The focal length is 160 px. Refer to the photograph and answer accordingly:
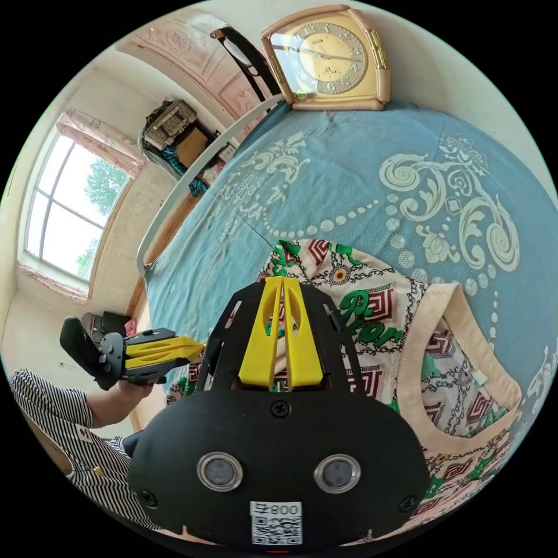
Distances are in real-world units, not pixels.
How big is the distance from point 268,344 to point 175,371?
0.419 metres

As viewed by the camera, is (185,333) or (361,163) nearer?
(361,163)

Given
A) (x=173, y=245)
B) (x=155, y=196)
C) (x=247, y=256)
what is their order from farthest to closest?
(x=155, y=196)
(x=173, y=245)
(x=247, y=256)

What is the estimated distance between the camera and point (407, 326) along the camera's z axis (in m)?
0.141

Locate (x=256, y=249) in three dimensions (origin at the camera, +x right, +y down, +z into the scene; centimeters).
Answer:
(-4.0, -6.6, 30.4)

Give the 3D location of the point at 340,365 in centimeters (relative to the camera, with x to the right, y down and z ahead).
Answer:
(2.7, 3.5, 6.3)

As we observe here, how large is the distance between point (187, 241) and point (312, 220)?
1.392 feet

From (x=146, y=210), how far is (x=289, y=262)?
2667mm

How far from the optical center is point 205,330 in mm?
317

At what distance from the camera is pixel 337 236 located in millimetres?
223

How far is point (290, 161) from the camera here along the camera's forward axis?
1.109 ft

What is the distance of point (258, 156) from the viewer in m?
0.426

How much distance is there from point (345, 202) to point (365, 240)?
3.15 inches

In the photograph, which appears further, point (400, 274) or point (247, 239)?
point (247, 239)

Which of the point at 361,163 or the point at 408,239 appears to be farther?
the point at 361,163

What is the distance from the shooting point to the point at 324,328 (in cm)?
8.0

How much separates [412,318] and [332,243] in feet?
0.452

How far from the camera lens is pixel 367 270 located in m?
0.186

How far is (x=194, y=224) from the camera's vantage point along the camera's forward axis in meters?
0.498

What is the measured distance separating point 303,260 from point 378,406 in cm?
20.8

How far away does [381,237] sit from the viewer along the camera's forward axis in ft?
0.622

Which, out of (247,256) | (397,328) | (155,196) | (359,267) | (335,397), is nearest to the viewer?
(335,397)

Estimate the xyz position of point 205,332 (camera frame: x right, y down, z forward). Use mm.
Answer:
(-151, 101, 315)
